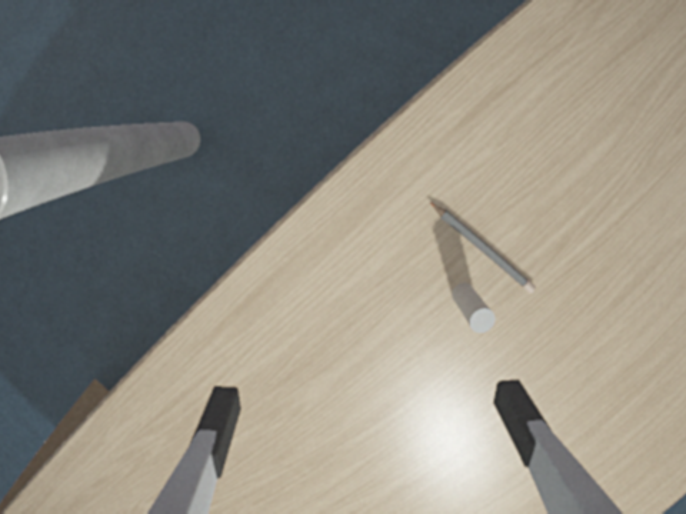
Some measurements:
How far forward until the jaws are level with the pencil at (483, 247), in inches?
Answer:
10.3in along the approach axis.
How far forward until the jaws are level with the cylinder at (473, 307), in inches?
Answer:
8.6in along the approach axis.
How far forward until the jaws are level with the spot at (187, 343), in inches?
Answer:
10.6in along the approach axis.
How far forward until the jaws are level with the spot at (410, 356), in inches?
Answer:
10.7in along the approach axis.
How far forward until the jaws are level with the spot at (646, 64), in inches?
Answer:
10.7in along the approach axis.
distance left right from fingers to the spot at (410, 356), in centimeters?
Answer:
Maybe 6.7cm right.
